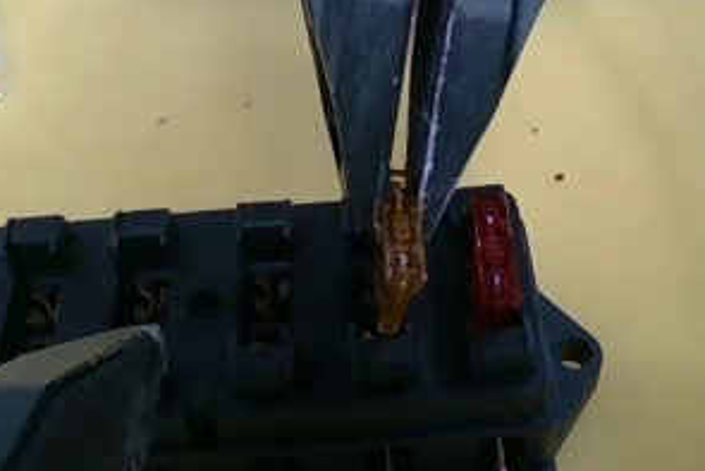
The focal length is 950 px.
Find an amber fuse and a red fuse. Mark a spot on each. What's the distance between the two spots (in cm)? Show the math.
Amber fuse: at (395, 268), depth: about 11.1 cm
Red fuse: at (491, 261), depth: about 12.0 cm
Offset in the image plane: about 1.2 cm
Depth offset = 12.0 - 11.1 = 0.9 cm
Total distance = sqrt(offset in the image plane^2 + depth offset^2) = sqrt(1.2^2 + 0.9^2) = 1.5 cm
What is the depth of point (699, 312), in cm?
14.9
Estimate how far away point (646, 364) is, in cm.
14.4
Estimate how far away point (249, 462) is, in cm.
11.9
